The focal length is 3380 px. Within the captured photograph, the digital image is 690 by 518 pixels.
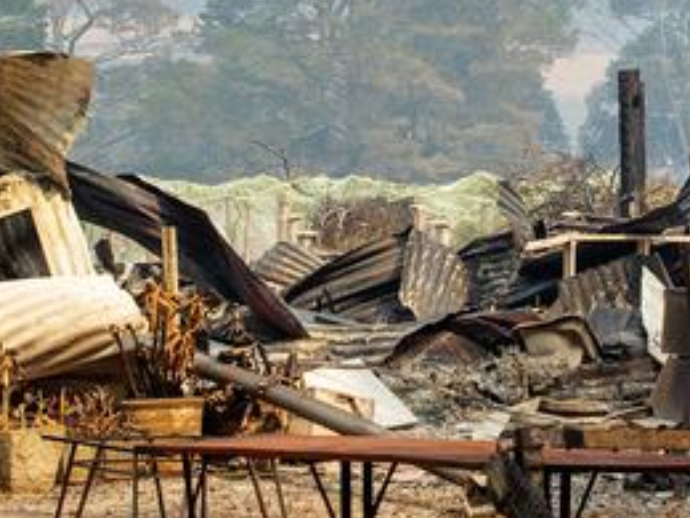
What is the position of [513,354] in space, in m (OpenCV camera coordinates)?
(1.17, 0.66, 23.35)

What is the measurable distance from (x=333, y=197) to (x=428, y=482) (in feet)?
104

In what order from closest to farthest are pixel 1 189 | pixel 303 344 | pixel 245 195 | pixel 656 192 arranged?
pixel 1 189, pixel 303 344, pixel 656 192, pixel 245 195

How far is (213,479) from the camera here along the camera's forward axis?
58.7 ft

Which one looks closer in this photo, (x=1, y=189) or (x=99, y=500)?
(x=99, y=500)

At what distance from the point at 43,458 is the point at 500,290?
12.4 meters

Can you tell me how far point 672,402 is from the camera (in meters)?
16.3

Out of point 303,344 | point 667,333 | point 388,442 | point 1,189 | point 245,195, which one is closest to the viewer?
point 388,442

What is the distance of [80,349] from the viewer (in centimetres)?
1805

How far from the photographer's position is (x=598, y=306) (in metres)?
25.5

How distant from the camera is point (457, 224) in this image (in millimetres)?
46577

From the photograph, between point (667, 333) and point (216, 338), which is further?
point (216, 338)

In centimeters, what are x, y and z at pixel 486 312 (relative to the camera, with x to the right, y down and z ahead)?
(106, 39, 2512)

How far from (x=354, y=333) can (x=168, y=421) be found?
29.1 ft

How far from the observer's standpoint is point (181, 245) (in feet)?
75.0

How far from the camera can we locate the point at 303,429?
18.6 metres

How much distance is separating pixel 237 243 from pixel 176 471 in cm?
2892

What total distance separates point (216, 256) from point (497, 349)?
257cm

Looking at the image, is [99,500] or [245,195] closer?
[99,500]

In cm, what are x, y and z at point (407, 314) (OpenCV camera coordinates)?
(53, 48, 2889)

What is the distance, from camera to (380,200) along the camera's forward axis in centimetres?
4471

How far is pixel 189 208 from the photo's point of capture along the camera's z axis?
2265 cm

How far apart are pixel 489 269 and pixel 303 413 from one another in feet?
41.7
